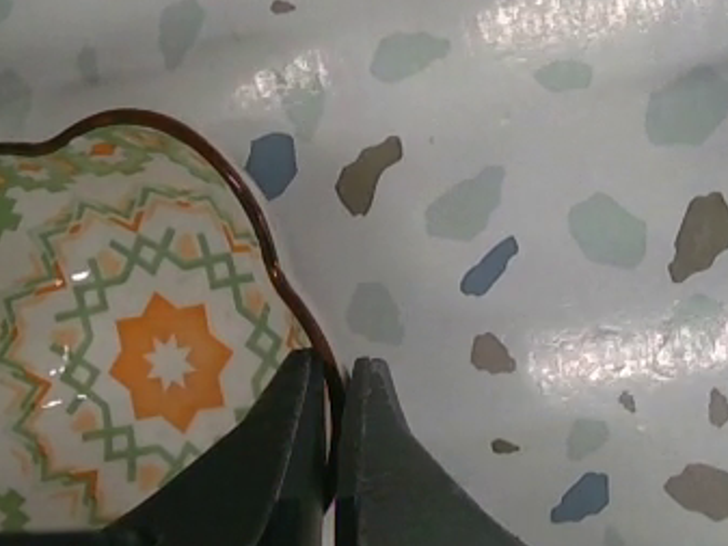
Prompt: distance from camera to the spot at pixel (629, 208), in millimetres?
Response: 180

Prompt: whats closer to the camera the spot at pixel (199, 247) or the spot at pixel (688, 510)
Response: spot at pixel (199, 247)

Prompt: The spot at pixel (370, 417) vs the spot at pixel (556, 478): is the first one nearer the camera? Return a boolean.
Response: True

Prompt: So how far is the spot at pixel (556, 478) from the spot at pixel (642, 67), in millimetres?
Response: 93

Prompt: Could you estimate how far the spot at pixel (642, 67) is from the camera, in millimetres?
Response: 175

